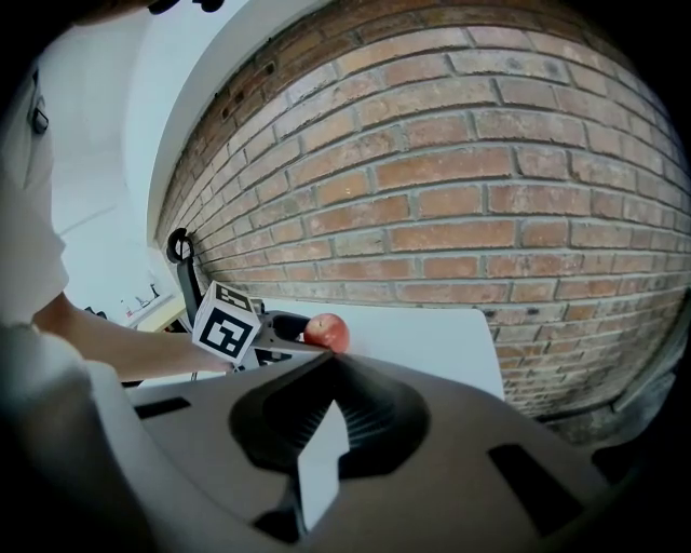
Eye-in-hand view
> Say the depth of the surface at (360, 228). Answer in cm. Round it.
32 cm
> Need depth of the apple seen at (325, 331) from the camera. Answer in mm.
253 mm
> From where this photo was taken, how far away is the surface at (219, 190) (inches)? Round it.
17 in
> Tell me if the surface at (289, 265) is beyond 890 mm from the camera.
no
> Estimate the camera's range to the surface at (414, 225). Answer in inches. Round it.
11 in
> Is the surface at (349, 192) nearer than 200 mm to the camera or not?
no
